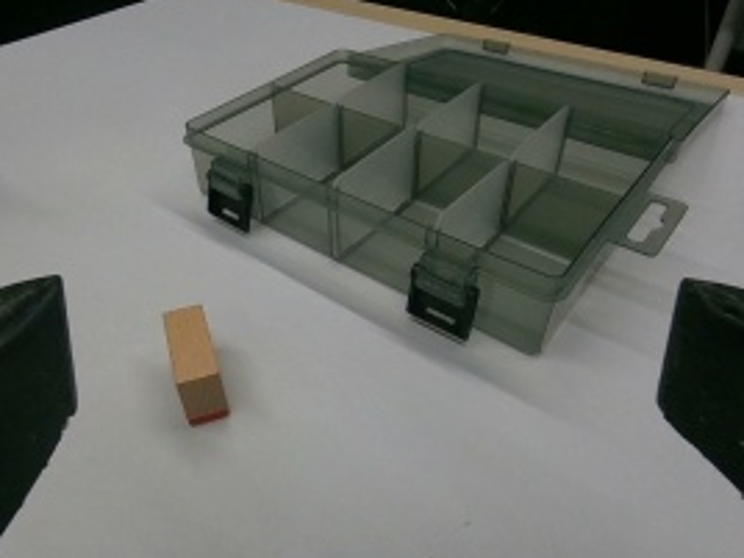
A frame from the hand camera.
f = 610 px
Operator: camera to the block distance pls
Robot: 20.2 cm, roughly.
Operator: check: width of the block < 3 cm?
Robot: Yes
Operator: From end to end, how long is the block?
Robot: That's around 4.1 cm.
